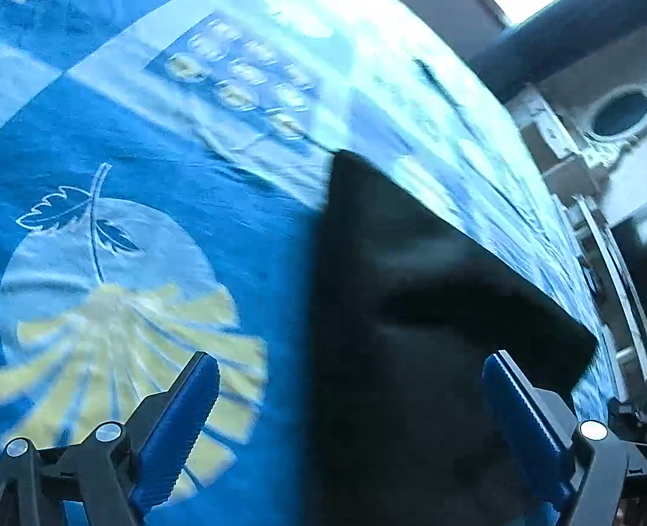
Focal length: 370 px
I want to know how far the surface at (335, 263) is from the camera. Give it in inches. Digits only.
8.7
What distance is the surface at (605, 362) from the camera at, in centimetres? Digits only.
72.7
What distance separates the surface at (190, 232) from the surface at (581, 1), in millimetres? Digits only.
3735
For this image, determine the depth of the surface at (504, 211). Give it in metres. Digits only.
0.593
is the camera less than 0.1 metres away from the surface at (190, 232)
no
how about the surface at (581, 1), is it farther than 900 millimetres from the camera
yes
